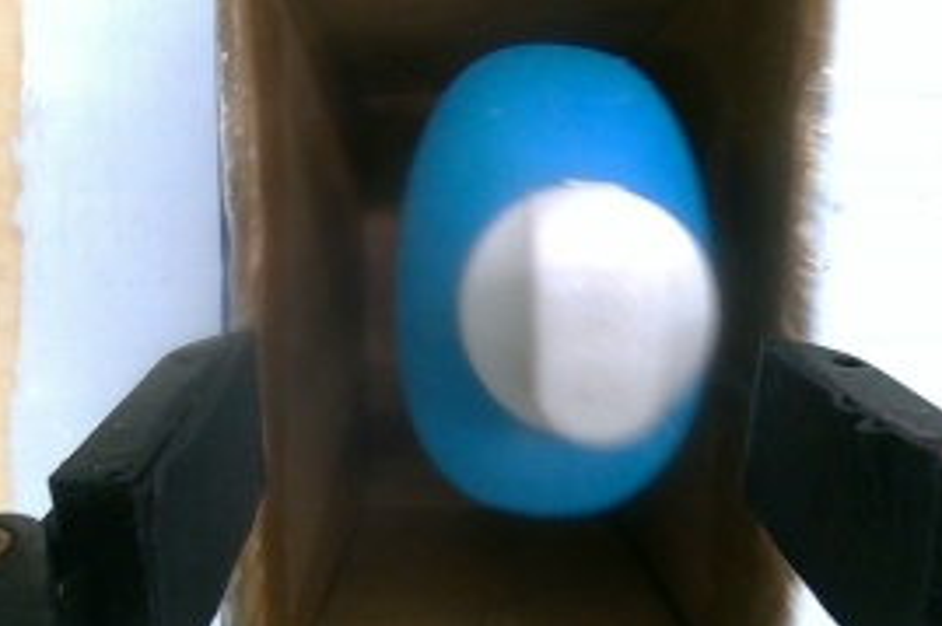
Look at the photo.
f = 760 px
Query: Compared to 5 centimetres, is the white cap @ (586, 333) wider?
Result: No
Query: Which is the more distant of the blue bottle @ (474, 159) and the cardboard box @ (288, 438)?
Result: The cardboard box.
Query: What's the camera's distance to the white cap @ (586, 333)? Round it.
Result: Its depth is about 10 centimetres.
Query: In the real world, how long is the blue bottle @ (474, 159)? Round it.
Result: I make the blue bottle @ (474, 159) about 8 centimetres.
